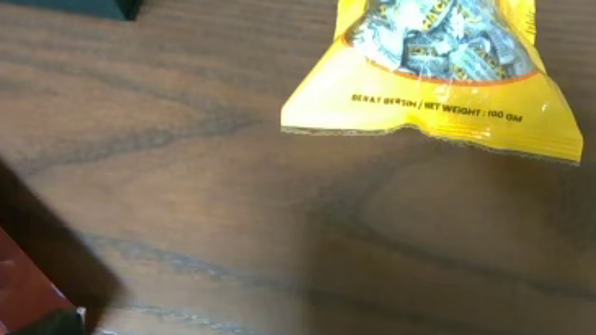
What's the distance from my viewpoint to the yellow bag near (441,17)? Roughly 19.7 cm
How far away from the viewer does pixel (175,312) sit? Roughly 20.0 cm
Does pixel (170,157) sit beyond the 10 cm mark from the camera? Yep
Tell me the distance between the camera and pixel (67,28). Roughly 24.3 cm
What's the distance between the yellow bag near (441,17) and pixel (175,312)? Roughly 14.9 cm
Pixel (170,157) to pixel (67,28), how far? Roughly 8.1 cm
